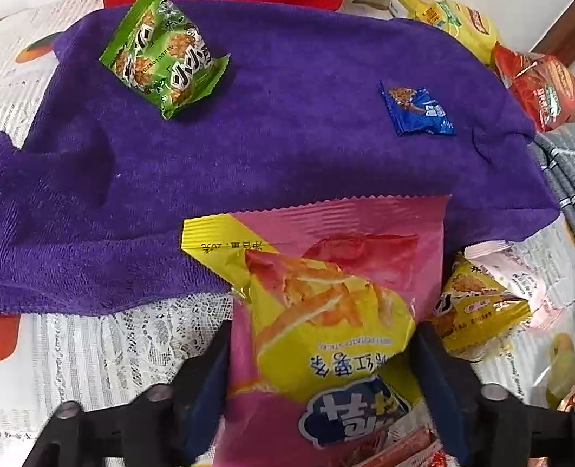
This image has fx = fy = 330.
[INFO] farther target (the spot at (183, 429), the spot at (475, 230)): The spot at (475, 230).
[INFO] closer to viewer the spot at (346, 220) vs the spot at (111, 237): The spot at (346, 220).
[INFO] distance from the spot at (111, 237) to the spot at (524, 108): 40.7 centimeters.
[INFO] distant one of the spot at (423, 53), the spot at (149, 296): The spot at (423, 53).
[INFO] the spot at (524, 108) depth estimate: 28.9 centimeters.
